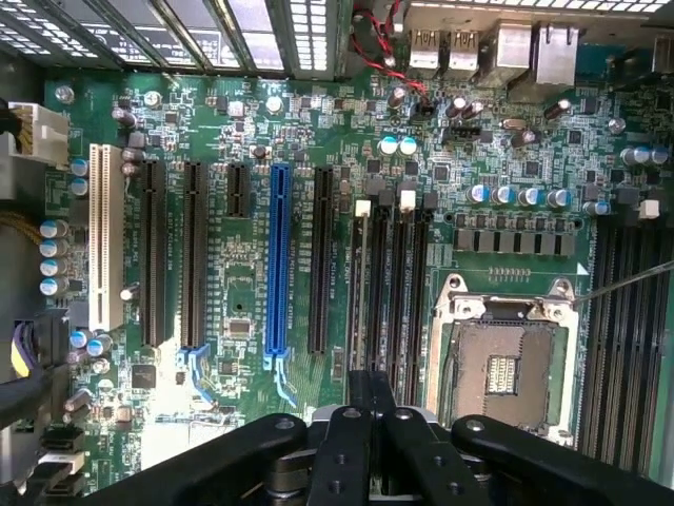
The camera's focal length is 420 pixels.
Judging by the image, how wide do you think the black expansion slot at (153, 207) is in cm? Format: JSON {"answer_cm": 1.2}
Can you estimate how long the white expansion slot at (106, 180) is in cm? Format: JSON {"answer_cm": 8.4}
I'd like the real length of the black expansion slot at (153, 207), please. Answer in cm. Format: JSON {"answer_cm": 8.7}
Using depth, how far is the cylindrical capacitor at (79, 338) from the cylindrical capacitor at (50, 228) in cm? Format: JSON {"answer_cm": 5.4}
